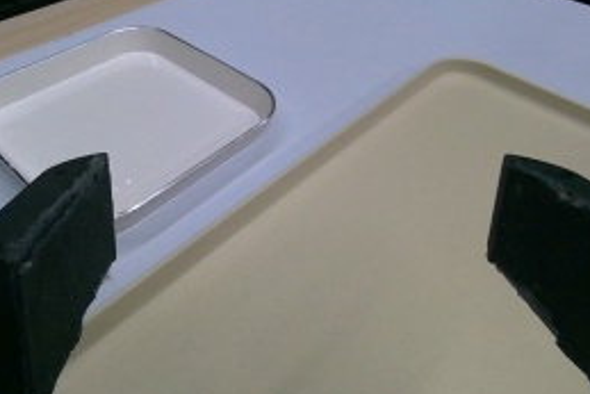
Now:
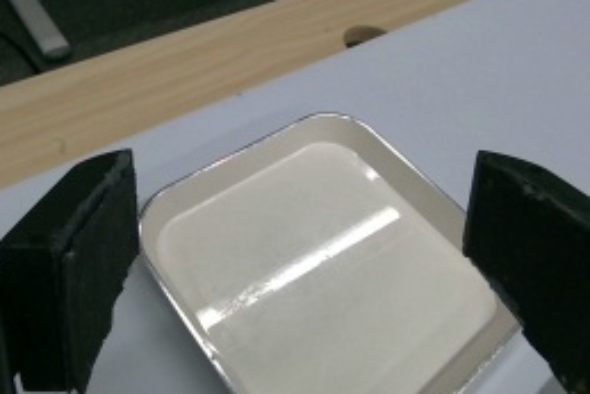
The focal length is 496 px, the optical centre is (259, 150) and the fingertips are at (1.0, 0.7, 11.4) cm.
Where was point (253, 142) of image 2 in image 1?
[62, 51]
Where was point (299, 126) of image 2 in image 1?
[105, 38]
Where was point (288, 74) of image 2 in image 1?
[111, 17]
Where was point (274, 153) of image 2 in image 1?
[86, 61]
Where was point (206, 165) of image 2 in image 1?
[21, 67]
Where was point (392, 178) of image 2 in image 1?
[187, 65]
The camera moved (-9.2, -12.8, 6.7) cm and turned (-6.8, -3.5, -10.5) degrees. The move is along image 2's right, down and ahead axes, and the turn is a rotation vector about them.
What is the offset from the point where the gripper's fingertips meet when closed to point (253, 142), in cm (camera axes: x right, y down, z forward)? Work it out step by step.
In image 1: (62, 51)
Lens distortion: small
Without the rotation = (62, 51) rotated by (6.8, 3.5, 10.5) degrees = (117, -41)
Parallax in y = -41 - 142 = -183 px
Pixels from centre = -41 - 150 = -191 px
Depth = (focal length * move down - pixels from centre * move ahead) / parallax = (496 * (-12.8) - (-191) * 6.7) / (-183) = (-6348.8 - (-1279.7)) / (-183) = -5069.1 / (-183) = 27.7 cm
Right of the camera = (x - centre x) * depth / focal length = (253 - 259) * 27.7 / 496 = -0.3 cm
Down from the camera = (y - centre y) * depth / focal length = (142 - 150) * 27.7 / 496 = -0.4 cm
From the fingertips = (right, down, depth) - fingertips = (-0.3, -0.4, 27.7) - (1.0, 0.7, 11.4) = (-1.3, -1.1, 16.3) cm
Is that point where the fingertips would close? no
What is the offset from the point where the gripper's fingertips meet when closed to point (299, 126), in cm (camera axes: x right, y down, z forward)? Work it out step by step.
In image 1: (105, 38)
Lens distortion: small
Without the rotation = (105, 38) rotated by (6.8, 3.5, 10.5) degrees = (161, -48)
Parallax in y = -48 - 126 = -174 px
Pixels from centre = -48 - 150 = -198 px
Depth = (focal length * move down - pixels from centre * move ahead) / parallax = (496 * (-12.8) - (-198) * 6.7) / (-174) = (-6348.8 - (-1326.6)) / (-174) = -5022.2 / (-174) = 28.9 cm
Right of the camera = (x - centre x) * depth / focal length = (299 - 259) * 28.9 / 496 = 2.3 cm
Down from the camera = (y - centre y) * depth / focal length = (126 - 150) * 28.9 / 496 = -1.4 cm
From the fingertips = (right, down, depth) - fingertips = (2.3, -1.4, 28.9) - (1.0, 0.7, 11.4) = (1.3, -2.1, 17.5) cm
Is that point where the fingertips would close? no
